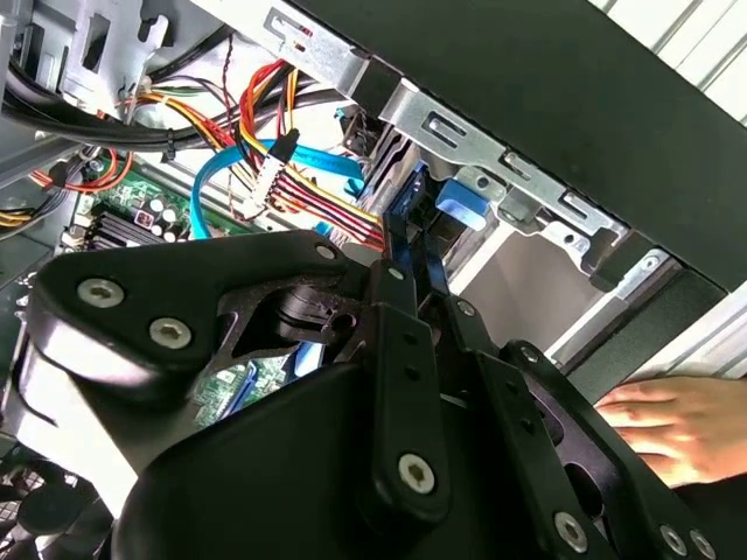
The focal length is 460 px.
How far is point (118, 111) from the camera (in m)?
0.229
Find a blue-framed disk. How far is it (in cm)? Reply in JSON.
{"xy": [460, 201], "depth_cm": 14.2}
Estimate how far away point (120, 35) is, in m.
0.211
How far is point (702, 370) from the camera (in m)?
0.384
